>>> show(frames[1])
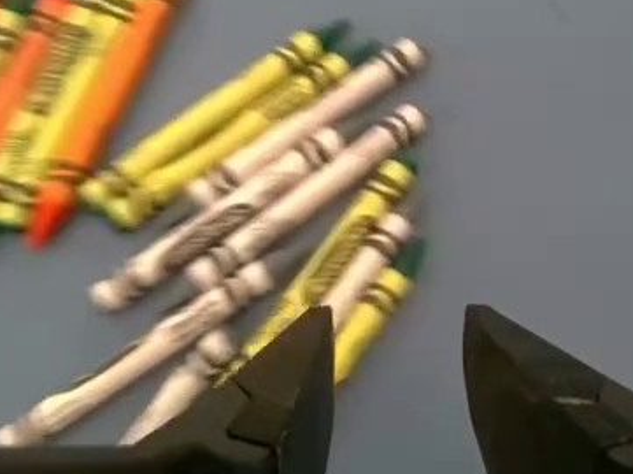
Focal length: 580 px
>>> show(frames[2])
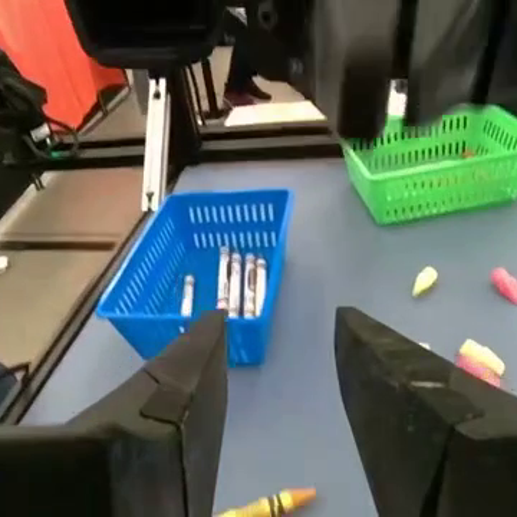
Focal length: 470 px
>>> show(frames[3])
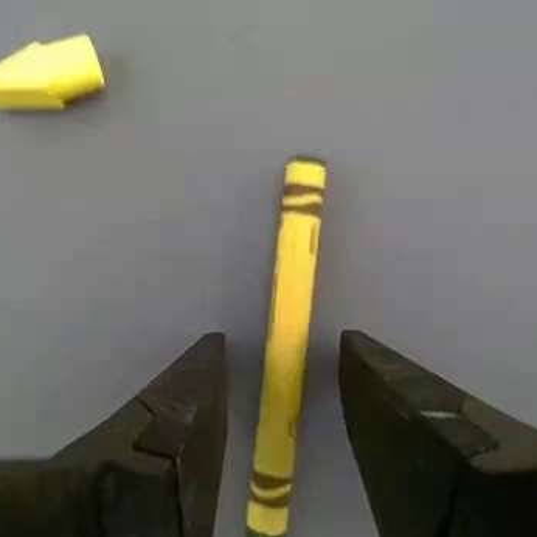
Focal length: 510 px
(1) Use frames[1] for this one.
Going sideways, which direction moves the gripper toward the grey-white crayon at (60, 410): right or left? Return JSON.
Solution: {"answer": "left"}
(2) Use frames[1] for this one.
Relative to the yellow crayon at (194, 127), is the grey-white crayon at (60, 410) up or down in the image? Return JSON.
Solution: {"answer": "down"}
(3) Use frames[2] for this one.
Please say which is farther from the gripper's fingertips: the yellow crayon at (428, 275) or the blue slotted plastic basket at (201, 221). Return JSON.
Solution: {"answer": "blue slotted plastic basket"}
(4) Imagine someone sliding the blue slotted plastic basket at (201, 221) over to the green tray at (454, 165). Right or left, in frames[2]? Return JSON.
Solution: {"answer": "right"}
